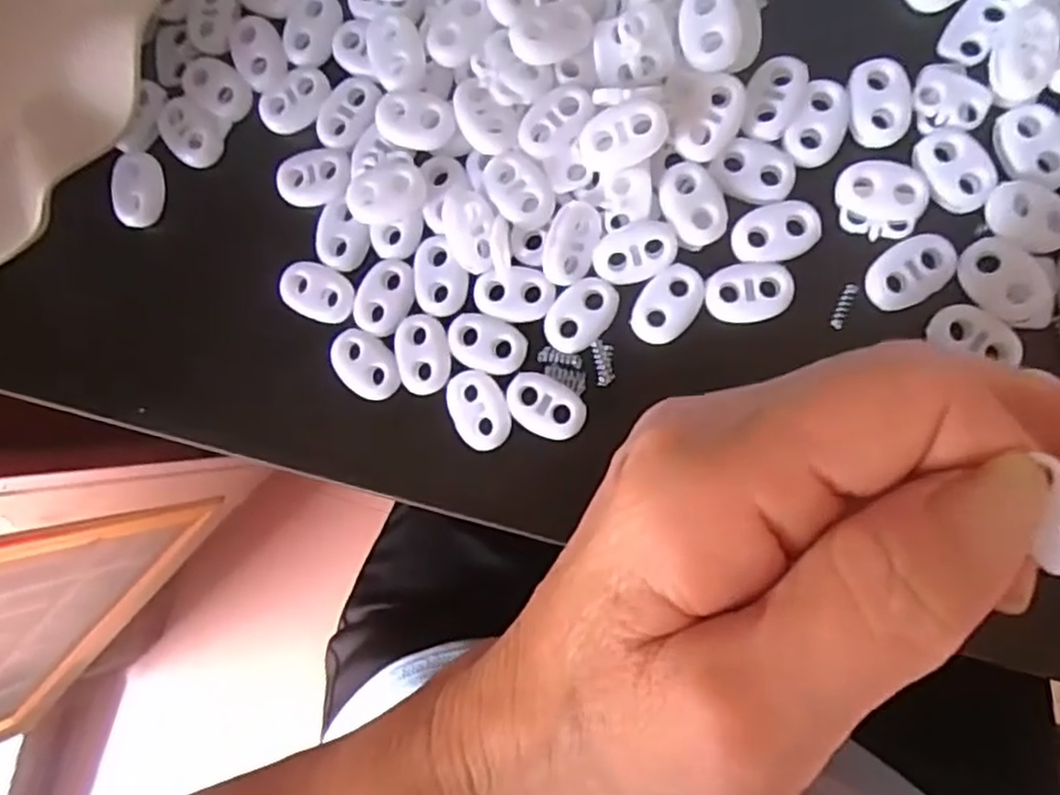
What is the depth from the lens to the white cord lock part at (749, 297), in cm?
19.0
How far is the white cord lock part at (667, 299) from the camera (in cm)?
19.2
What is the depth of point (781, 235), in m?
0.187
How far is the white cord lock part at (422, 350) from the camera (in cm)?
20.3
